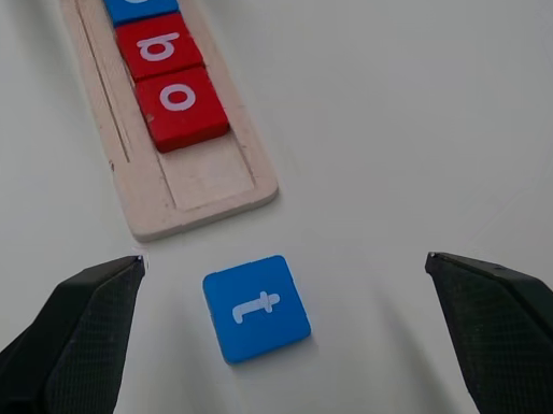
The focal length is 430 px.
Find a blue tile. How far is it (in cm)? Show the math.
Position in the image: (254, 301)
Edges: (241, 266), (270, 351)
Apparent span = √((270 - 241)² + (351 - 266)²) = 90 px
Physical span ≈ 3.1 cm
Distance from the camera = focal length · physical span / apparent span = 430 · 3.1 / 90 = 14.8 cm
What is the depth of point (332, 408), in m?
0.15
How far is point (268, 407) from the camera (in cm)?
14.6
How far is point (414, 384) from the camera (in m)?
0.16
